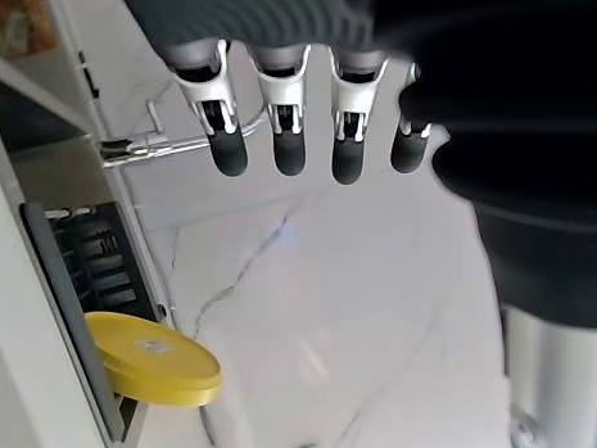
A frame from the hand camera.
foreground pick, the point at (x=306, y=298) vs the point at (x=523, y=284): point at (x=523, y=284)
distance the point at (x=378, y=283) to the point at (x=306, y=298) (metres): 0.168
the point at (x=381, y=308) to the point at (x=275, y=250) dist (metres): 0.281
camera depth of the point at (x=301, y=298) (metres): 0.863
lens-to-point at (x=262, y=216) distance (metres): 0.835
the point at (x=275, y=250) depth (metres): 0.844
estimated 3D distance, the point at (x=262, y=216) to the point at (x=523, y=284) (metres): 0.783
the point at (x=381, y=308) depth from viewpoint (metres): 0.896
